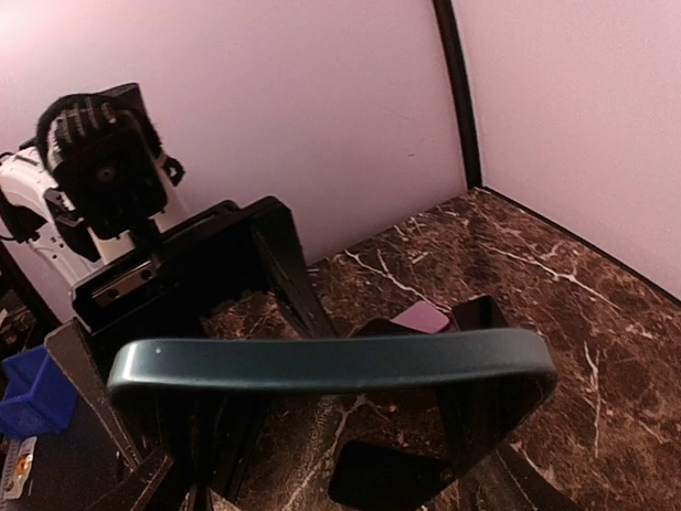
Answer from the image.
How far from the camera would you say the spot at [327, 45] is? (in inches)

~24.7 in

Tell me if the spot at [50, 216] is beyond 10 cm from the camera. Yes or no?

Yes

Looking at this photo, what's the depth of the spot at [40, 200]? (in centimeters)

~28.2 cm

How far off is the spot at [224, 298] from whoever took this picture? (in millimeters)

~195 mm

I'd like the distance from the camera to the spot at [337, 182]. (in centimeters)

~76.0 cm

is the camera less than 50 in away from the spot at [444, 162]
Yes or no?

Yes

